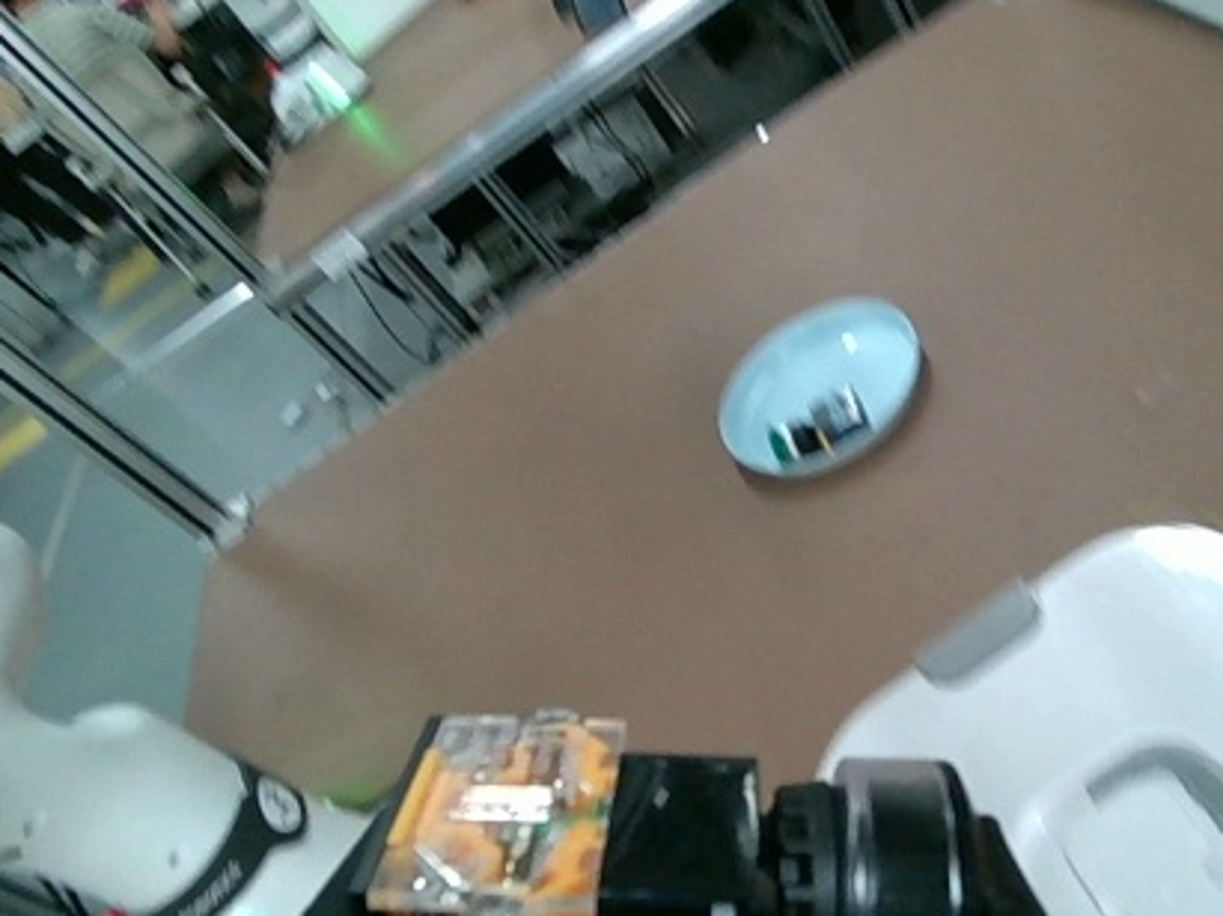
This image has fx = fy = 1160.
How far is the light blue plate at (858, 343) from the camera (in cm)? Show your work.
Physical span ≈ 18.5 cm
Opposite edges: (729, 451), (912, 329)
Span in pixels = √((912 - 729)² + (451 - 329)²) = 220 px
Distance from the camera = focal length · physical span / span in pixels = 1160 · 18.5 / 220 = 97.5 cm
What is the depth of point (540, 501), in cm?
108.4
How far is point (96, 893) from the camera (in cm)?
65.3
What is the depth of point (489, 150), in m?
1.893
